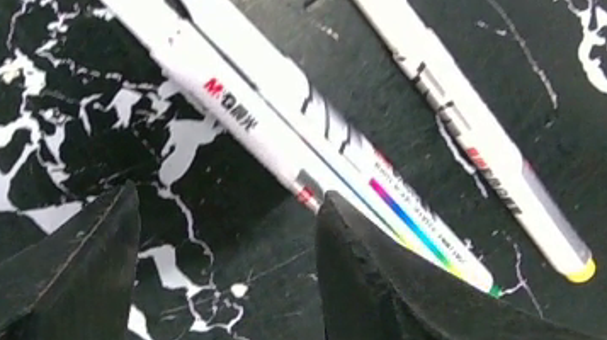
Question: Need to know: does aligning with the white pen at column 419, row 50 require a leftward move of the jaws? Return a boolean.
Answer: False

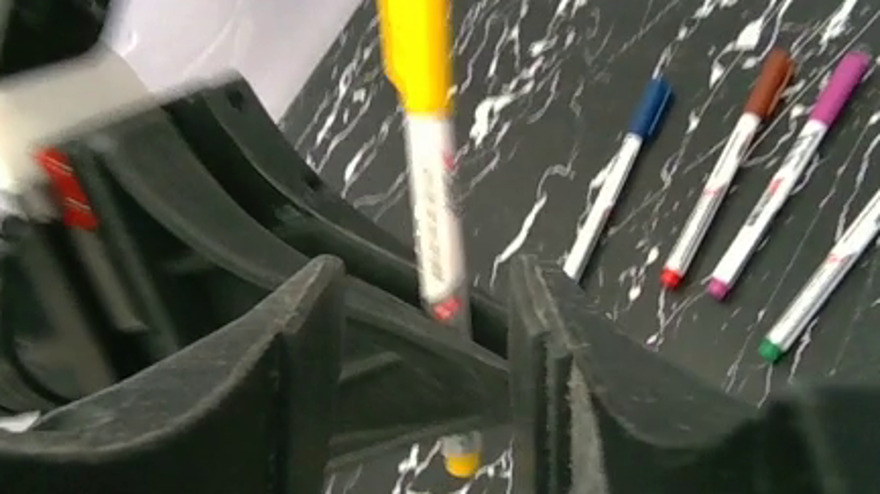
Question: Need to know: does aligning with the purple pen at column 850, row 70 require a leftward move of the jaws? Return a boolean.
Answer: False

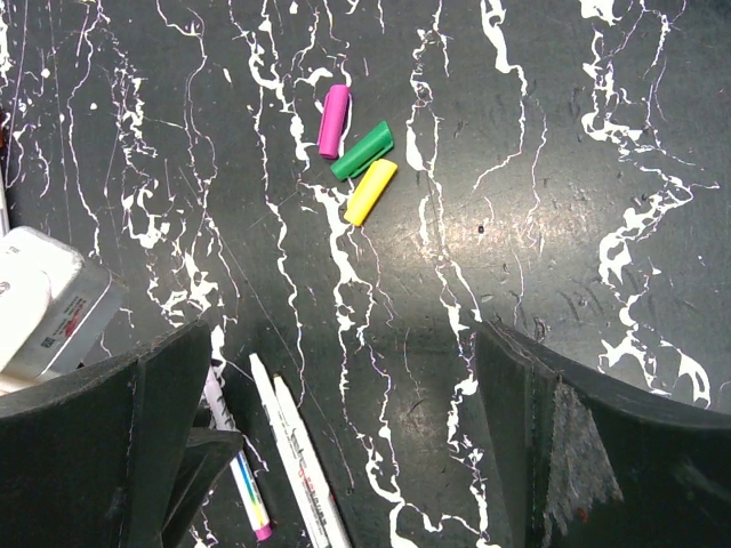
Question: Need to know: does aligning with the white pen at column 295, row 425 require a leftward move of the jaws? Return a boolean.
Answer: True

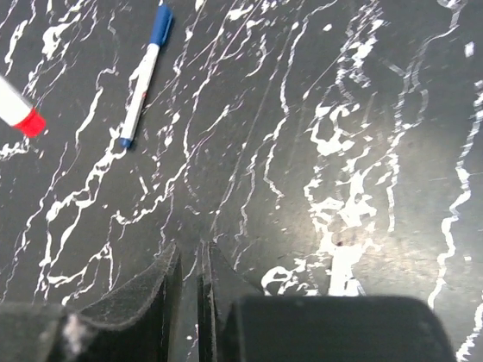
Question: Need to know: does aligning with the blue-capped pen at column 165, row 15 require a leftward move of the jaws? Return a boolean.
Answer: True

